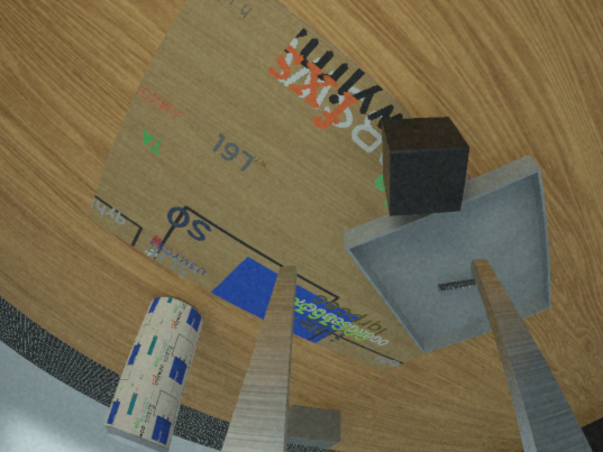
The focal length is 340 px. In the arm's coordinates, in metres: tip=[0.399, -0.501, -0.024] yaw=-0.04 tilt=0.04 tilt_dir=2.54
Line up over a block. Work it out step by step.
Block: pixel (313, 426)
Going straight down, the gripper lands at: (376, 185)
Error right in the image: about -0.053 m
Error up in the image: about -0.385 m
Image right, in the arm's axes = (cos(yaw), sin(yaw)) = (cos(-0.04), sin(-0.04)) = (0.999, -0.040)
Image up, in the arm's axes = (-sin(yaw), cos(yaw)) = (0.040, 0.999)
Move = error right * image right + error up * image up = -0.053 * (0.999, -0.040) + (-0.385) * (0.040, 0.999) = (-0.068, -0.382) m
New position = tip + move = (0.399, -0.501) + (-0.068, -0.382) = (0.331, -0.883) m
Length of the move = sqrt((-0.068)^2 + (-0.382)^2) = 0.388 m
Lined up before the move (within 0.02 m)? 0.388 >= 0.02, so no
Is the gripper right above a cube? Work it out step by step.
Cube: pixel (423, 165)
Going straight down, the gripper lands at: (376, 185)
Error right in the image: about 0.016 m
Error up in the image: about 0.036 m
Image right, in the arm's axes = (cos(yaw), sin(yaw)) = (cos(-0.04), sin(-0.04)) = (0.999, -0.040)
Image up, in the arm's axes = (-sin(yaw), cos(yaw)) = (0.040, 0.999)
Move = error right * image right + error up * image up = 0.016 * (0.999, -0.040) + 0.036 * (0.040, 0.999) = (0.017, 0.035) m
New position = tip + move = (0.399, -0.501) + (0.017, 0.035) = (0.416, -0.466) m
Length of the move = sqrt(0.017^2 + 0.035^2) = 0.039 m
Lined up (within 0.02 m)? 0.039 >= 0.02, so no
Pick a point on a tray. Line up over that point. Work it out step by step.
Tray: pixel (450, 251)
Going straight down, the gripper lands at: (376, 185)
Error right in the image: about 0.056 m
Error up in the image: about -0.051 m
Image right, in the arm's axes = (cos(yaw), sin(yaw)) = (cos(-0.04), sin(-0.04)) = (0.999, -0.040)
Image up, in the arm's axes = (-sin(yaw), cos(yaw)) = (0.040, 0.999)
Move = error right * image right + error up * image up = 0.056 * (0.999, -0.040) + (-0.051) * (0.040, 0.999) = (0.054, -0.053) m
New position = tip + move = (0.399, -0.501) + (0.054, -0.053) = (0.453, -0.554) m
Length of the move = sqrt(0.054^2 + (-0.053)^2) = 0.076 m
Lined up before the move (within 0.02 m)? 0.076 >= 0.02, so no
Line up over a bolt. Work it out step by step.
Bolt: pixel (456, 285)
Going straight down, the gripper lands at: (376, 185)
Error right in the image: about 0.066 m
Error up in the image: about -0.080 m
Image right, in the arm's axes = (cos(yaw), sin(yaw)) = (cos(-0.04), sin(-0.04)) = (0.999, -0.040)
Image up, in the arm's axes = (-sin(yaw), cos(yaw)) = (0.040, 0.999)
Move = error right * image right + error up * image up = 0.066 * (0.999, -0.040) + (-0.080) * (0.040, 0.999) = (0.063, -0.083) m
New position = tip + move = (0.399, -0.501) + (0.063, -0.083) = (0.462, -0.584) m
Length of the move = sqrt(0.063^2 + (-0.083)^2) = 0.104 m
Lined up before the move (within 0.02 m)? 0.104 >= 0.02, so no
